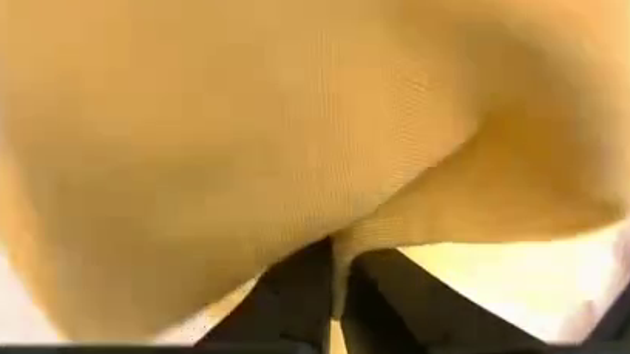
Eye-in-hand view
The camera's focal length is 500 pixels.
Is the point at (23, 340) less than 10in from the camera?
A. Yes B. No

A. Yes

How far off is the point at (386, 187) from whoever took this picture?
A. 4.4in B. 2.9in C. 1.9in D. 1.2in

A. 4.4in

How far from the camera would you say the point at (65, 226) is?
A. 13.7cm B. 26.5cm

A. 13.7cm

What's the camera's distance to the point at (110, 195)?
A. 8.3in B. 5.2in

B. 5.2in

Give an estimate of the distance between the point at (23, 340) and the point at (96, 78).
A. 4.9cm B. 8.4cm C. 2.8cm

B. 8.4cm

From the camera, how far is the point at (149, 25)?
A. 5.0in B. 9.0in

A. 5.0in

